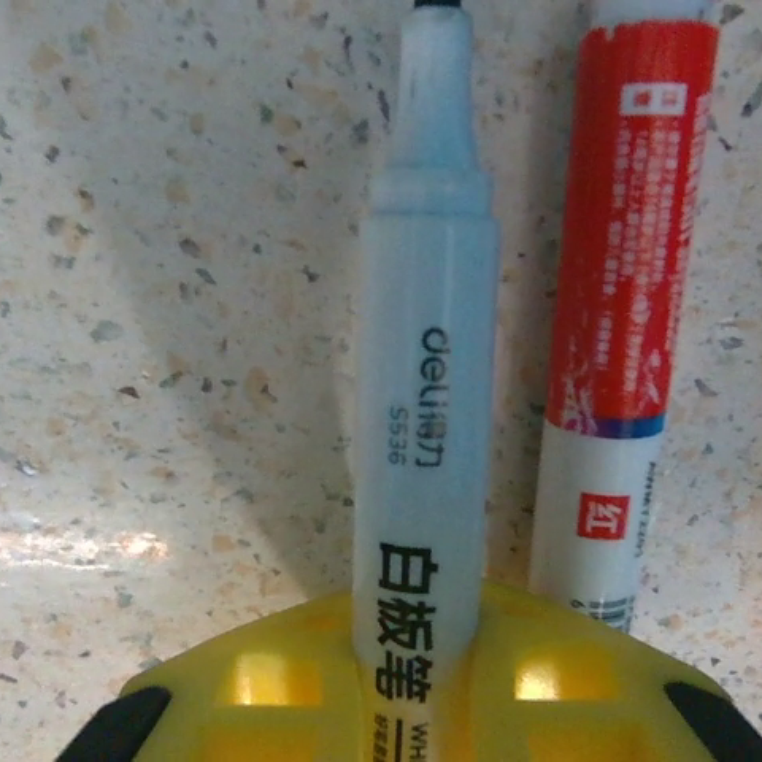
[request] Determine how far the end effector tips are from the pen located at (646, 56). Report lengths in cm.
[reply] Around 7.9 cm.
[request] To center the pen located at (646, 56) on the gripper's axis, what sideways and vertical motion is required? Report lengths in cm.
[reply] Right 2.4 cm and up 7.5 cm.
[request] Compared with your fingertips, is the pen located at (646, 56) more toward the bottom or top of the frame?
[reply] Top.
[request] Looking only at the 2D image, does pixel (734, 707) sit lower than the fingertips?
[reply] Yes.
